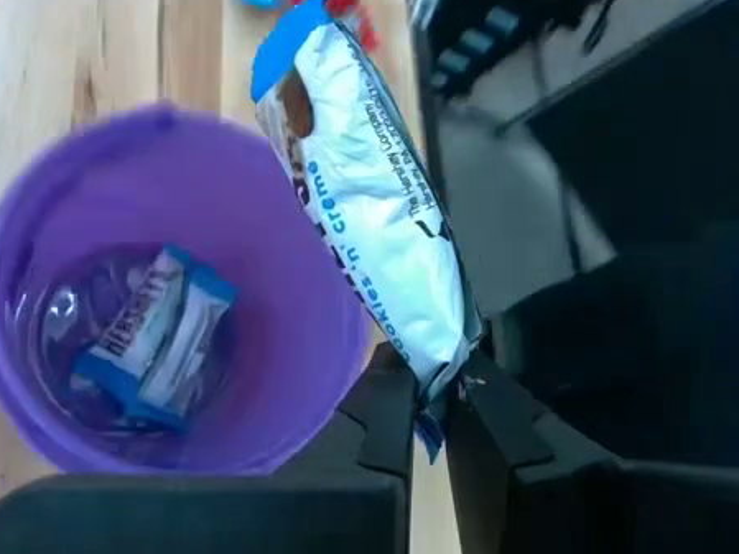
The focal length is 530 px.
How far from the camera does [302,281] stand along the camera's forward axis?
27.7 centimetres

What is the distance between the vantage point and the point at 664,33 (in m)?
1.529

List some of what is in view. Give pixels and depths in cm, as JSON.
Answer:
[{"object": "purple cup", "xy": [12, 260], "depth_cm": 18.6}, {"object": "blue-white candy", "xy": [366, 193], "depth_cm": 9.0}]

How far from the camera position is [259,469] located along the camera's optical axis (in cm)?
20.1

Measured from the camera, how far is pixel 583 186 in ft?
6.228

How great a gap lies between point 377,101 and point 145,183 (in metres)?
0.191

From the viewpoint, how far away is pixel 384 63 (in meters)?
0.466

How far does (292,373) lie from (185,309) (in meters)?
0.073

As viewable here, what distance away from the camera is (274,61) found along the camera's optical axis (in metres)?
0.092

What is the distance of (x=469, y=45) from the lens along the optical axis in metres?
0.664

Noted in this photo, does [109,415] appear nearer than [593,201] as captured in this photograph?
Yes

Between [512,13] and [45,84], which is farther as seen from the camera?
[512,13]

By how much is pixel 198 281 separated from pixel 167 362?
0.048m

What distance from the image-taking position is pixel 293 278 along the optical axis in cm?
28.1

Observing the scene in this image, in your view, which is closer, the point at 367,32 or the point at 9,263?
the point at 9,263

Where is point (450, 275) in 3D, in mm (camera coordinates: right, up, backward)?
(14, 0, -91)

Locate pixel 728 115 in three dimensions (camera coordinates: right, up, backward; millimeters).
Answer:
(1017, 457, -1484)

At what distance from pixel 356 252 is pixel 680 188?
186.2cm
